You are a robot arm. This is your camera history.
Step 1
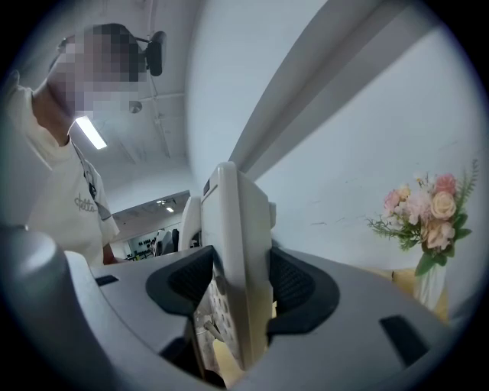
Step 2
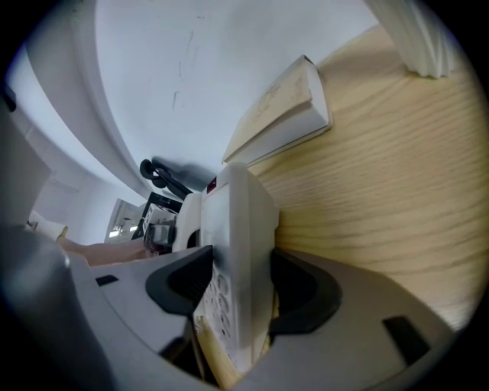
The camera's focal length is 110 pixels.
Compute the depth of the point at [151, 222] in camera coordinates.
Approximately 0.19 meters
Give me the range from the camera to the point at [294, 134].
Approximately 0.12 meters
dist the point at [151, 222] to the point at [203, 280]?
Approximately 0.19 meters
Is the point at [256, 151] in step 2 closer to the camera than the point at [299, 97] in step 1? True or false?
True
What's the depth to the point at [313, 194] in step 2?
Approximately 0.10 meters
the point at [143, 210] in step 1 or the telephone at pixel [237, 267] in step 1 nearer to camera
The telephone at pixel [237, 267] in step 1
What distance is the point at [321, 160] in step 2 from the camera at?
Approximately 0.10 meters
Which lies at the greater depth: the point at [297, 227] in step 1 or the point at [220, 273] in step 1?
The point at [297, 227] in step 1
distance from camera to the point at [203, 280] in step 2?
Approximately 0.08 meters
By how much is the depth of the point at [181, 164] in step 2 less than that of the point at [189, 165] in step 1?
2.49 meters
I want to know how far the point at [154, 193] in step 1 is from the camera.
Approximately 2.57 meters
